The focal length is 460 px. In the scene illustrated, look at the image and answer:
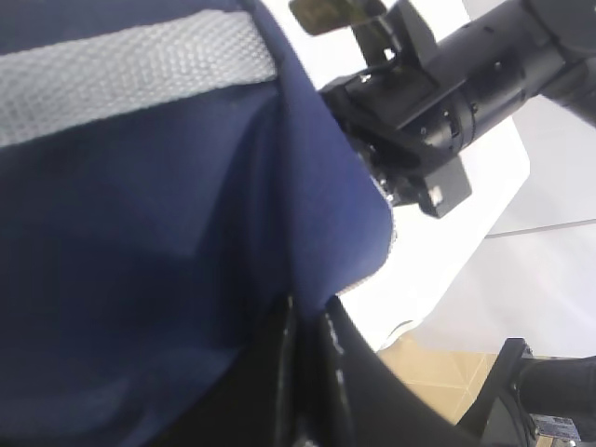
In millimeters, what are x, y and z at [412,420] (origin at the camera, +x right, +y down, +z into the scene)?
(16, 30, 66)

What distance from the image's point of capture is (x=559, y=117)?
869mm

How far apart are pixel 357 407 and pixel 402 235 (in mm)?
447

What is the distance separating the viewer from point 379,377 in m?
0.08

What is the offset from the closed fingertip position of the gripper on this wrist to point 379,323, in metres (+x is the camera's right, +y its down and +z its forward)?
(0.078, 0.082, 0.333)

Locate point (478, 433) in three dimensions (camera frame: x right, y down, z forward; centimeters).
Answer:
(20.9, 26.1, 53.6)

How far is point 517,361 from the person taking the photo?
0.61m

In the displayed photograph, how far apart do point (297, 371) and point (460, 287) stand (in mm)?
1276

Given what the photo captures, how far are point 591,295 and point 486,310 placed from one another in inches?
11.13

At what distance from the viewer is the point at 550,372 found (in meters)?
0.58

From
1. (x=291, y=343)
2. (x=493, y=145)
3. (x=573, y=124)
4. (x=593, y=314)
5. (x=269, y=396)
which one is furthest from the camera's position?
(x=593, y=314)

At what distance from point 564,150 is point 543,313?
18.22 inches

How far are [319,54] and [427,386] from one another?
57.05 inches

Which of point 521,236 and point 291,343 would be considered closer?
point 291,343

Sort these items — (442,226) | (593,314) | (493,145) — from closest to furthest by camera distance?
(442,226)
(493,145)
(593,314)

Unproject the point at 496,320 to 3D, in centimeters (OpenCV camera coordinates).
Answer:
(54.3, 30.8, 126.1)

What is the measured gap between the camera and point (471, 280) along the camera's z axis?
124.3cm

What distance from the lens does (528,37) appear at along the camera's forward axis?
0.24 metres

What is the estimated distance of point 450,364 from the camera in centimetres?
171.3

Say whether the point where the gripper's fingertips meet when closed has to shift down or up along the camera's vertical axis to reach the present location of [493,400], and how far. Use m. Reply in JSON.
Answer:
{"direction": "down", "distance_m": 0.203}

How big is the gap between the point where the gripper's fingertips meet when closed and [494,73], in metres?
0.18

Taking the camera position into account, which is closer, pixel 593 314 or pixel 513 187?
pixel 513 187

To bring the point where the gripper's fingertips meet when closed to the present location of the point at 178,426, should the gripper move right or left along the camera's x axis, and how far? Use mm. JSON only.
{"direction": "left", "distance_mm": 19}

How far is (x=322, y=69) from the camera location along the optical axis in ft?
1.54

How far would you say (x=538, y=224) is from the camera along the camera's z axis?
103.1cm

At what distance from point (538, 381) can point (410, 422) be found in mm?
616
